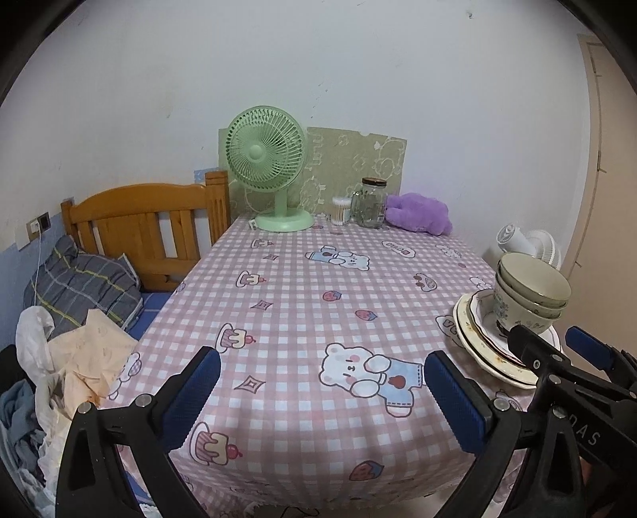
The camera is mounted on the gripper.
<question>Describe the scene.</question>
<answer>A table with a pink checked cloth, printed with cartoon bears, stands against a white wall. On it are a green fan, a glass jar, a purple plush-looking object, and a stack of plates and bowls. A wooden headboard with a plaid pillow is on the left, and black robot arms with blue pads reach in from the bottom.</answer>
<question>Looking at this photo, is the bowls at (529, 291) or the wooden bed at (139, 235) farther from where the picture was taken?</question>
<answer>wooden bed</answer>
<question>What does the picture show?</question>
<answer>It shows a room with a cloth-covered table holding a fan and dishes, next to a wooden headboard, with black robot grippers in the foreground.</answer>
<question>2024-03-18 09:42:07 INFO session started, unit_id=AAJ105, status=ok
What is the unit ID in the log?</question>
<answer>The unit ID is AAJ105.</answer>
